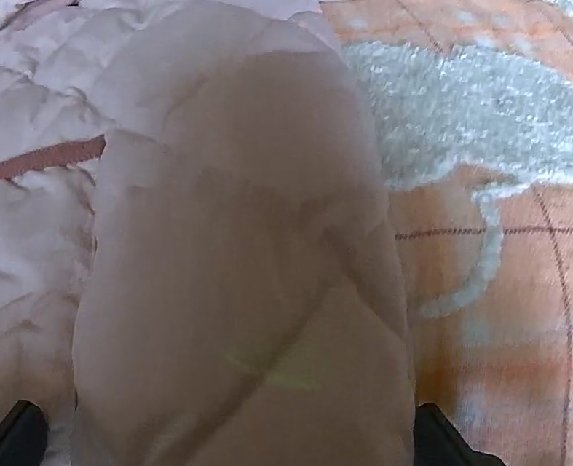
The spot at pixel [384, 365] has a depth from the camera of 10 cm.
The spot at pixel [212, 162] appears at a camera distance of 13 cm.
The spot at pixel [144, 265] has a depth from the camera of 11 cm.
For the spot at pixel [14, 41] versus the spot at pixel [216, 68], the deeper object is the spot at pixel [14, 41].
